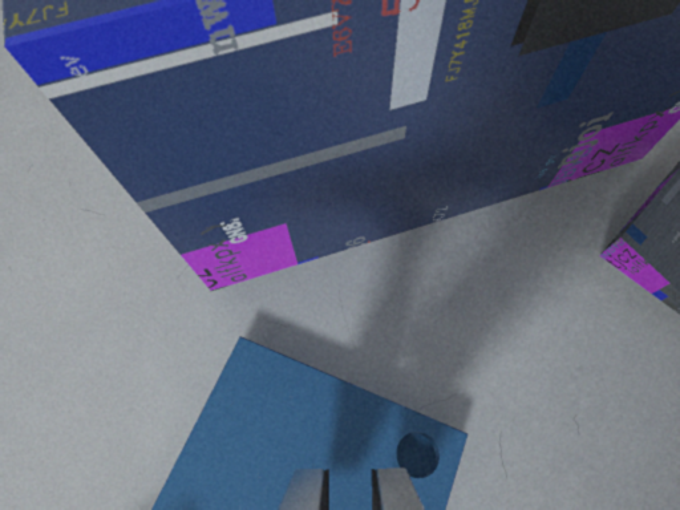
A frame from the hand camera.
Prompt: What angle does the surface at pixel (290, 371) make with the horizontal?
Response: Around 0 degrees.

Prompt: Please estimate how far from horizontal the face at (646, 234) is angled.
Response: Around 12 degrees.

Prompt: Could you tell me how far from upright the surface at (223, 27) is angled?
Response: Around 0 degrees.

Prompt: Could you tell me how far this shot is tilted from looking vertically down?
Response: Around 23 degrees.

